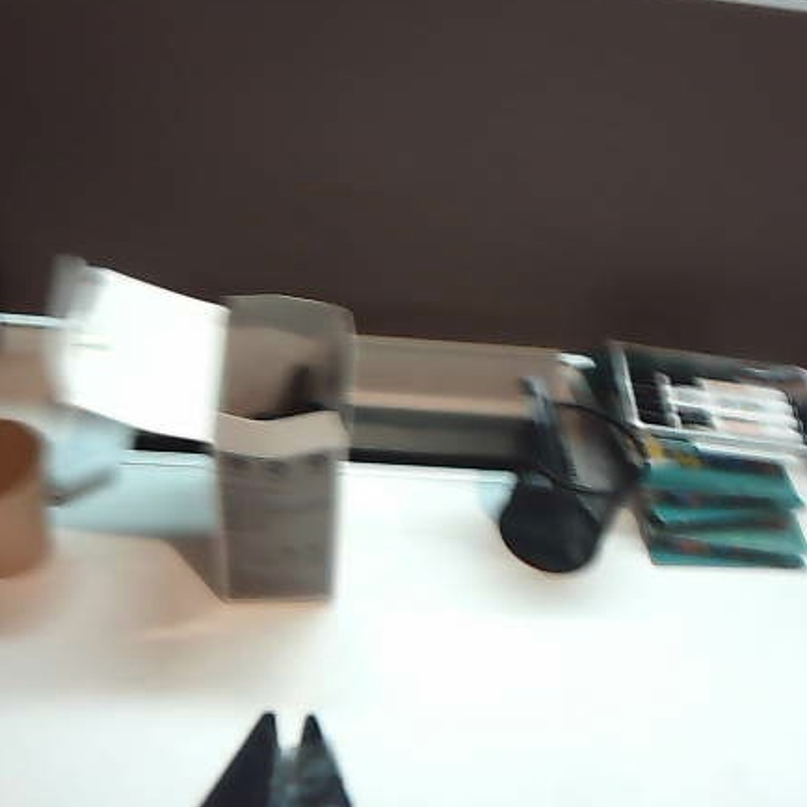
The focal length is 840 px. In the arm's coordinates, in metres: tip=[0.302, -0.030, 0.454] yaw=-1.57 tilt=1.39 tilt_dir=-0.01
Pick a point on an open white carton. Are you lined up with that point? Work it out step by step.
Open white carton: at (281, 452)
Spot straight below the gripper: below the picture
Error right in the picture ≈ -0.027 m
Error up in the picture ≈ 0.307 m
Picture right, in the arm's axes = (cos(yaw), sin(yaw)) = (cos(-1.57), sin(-1.57)) = (0.001, -1.000)
Picture up, in the arm's axes = (-sin(yaw), cos(yaw)) = (1.000, 0.001)
Move = error right × picture right + error up × picture up = -0.027 × (0.001, -1.000) + 0.307 × (1.000, 0.001) = (0.307, 0.027) m
New position = tip + move = (0.302, -0.030) + (0.307, 0.027) = (0.609, -0.003) m
Distance to move = √(0.307² + 0.027²) = 0.308 m
Lined up (within 0.02 m)? 0.308 ≥ 0.02, so no
